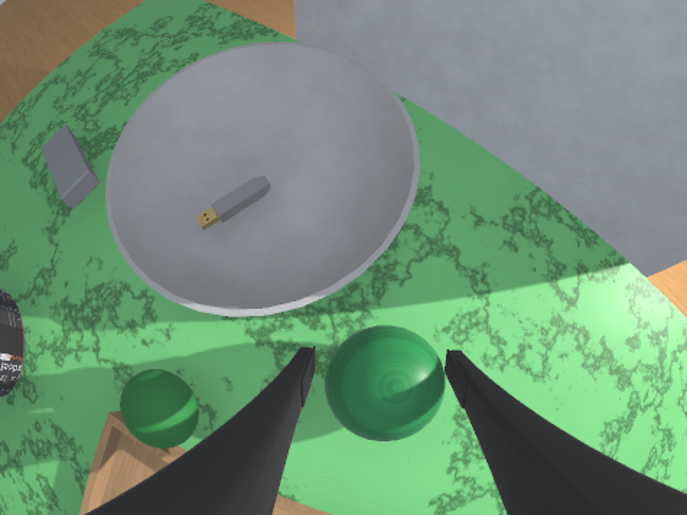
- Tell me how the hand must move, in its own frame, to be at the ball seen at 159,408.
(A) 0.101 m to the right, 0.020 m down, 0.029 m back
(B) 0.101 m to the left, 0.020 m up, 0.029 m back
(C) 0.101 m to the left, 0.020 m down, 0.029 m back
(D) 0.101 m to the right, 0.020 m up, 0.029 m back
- C
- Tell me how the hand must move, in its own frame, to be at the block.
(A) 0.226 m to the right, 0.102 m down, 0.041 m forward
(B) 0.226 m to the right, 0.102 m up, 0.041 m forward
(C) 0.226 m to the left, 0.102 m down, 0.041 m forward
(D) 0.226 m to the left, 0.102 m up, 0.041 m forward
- D
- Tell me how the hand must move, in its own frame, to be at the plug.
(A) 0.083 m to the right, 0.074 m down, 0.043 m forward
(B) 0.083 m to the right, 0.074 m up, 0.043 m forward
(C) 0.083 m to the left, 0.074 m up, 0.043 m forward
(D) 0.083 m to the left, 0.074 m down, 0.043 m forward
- C
